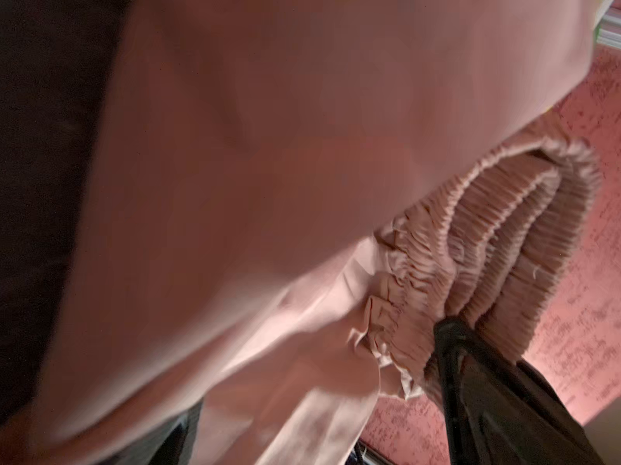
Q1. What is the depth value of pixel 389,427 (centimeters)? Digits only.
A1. 69.5

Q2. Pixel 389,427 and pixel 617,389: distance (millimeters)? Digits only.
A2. 501

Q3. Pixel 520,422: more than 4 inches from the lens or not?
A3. No.

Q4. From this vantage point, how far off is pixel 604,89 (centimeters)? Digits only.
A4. 42.7

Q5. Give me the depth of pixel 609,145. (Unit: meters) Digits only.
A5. 0.434

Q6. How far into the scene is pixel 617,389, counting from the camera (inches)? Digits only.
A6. 18.8

